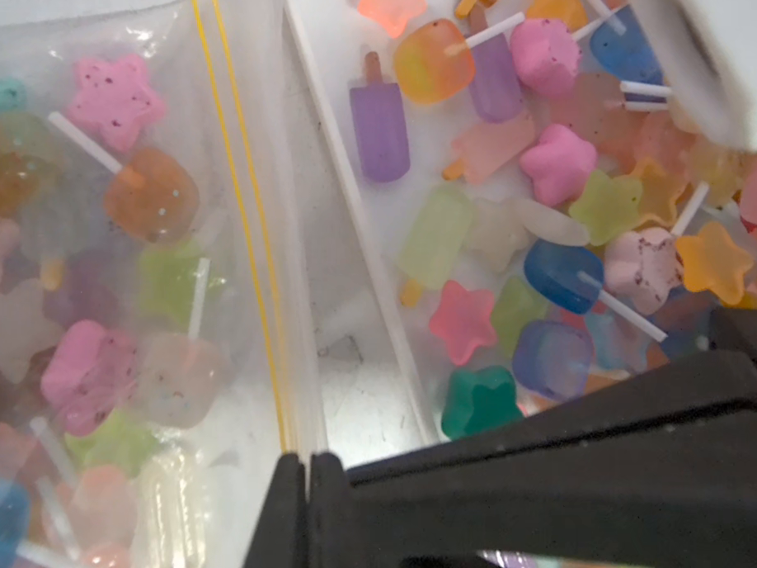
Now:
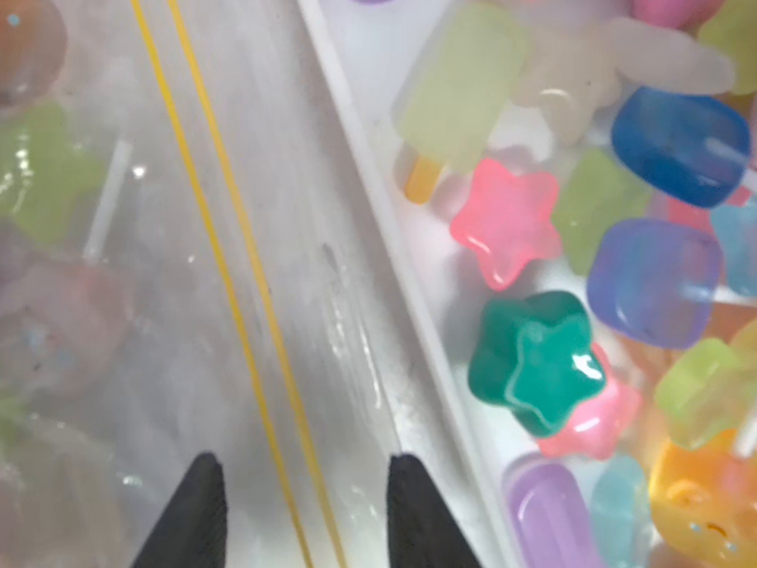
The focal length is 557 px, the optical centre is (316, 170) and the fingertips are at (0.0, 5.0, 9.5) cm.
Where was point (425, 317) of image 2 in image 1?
[413, 382]
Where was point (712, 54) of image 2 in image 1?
[575, 223]
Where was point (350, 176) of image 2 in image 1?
[369, 291]
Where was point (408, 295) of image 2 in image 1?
[403, 368]
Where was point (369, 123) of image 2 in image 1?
[381, 258]
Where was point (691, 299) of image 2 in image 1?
[575, 371]
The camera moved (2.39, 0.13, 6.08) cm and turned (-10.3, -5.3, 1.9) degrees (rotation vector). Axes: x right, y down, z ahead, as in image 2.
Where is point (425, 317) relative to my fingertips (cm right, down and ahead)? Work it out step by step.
Match in image 1: (413, 382)
Lens distortion: small, but non-square pixels can throw off triangulation
Depth by eye ~ 9.6 cm
Right of the camera = (x - centre x) * depth / focal length = (425 - 316) * 9.6 / 557 = 1.9 cm
Down from the camera = (y - centre y) * depth / focal length = (317 - 170) * 9.6 / 557 = 2.5 cm
From the fingertips = (right, down, depth) - fingertips = (1.9, 2.5, 9.6) - (0.0, 5.0, 9.5) = (1.9, -2.5, 0.1) cm
If I closed now, would that point be between the fingertips? no
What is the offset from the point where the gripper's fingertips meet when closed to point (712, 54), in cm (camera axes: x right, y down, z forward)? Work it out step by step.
Match in image 1: (575, 223)
Lens distortion: small
Corrected for the turn = (575, 223) rotated by (10.3, 5.3, -1.9) degrees = (641, 113)
Shift in x = 641 - 712 = -71 px
Pixels from centre = 641 - 316 = 325 px
Depth = (focal length * move right - pixels from centre * move ahead) / shift = (557 * 2.39 - 325 * 6.08) / (-71) = (1331.23 - 1976) / (-71) = -644.77 / (-71) = 9.1 cm
Right of the camera = (x - centre x) * depth / focal length = (712 - 316) * 9.1 / 557 = 6.5 cm
Down from the camera = (y - centre y) * depth / focal length = (54 - 170) * 9.1 / 557 = -1.9 cm
From the fingertips = (right, down, depth) - fingertips = (6.5, -1.9, 9.1) - (0.0, 5.0, 9.5) = (6.5, -6.9, -0.4) cm
If I closed now, would that point be between the fingertips? no
